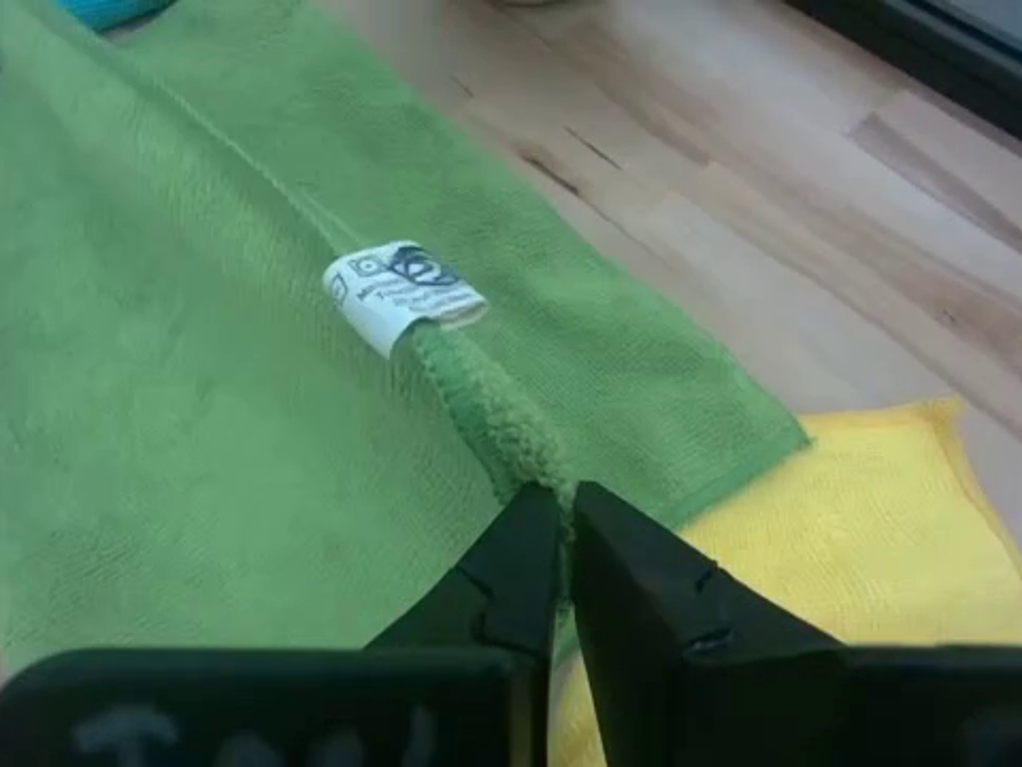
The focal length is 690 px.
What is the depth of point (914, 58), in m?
0.276
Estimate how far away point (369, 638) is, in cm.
17.8
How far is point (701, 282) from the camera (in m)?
0.234
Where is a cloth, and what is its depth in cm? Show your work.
Position in the image: (863, 540)
Edges: (688, 527), (999, 521)
Span in pixels = √((999 − 688)² + (527 − 521)²) = 311 px
Real span ≈ 8.9 cm
Depth = focal length × real span / span in pixels = 690 × 8.9 / 311 = 19.7 cm
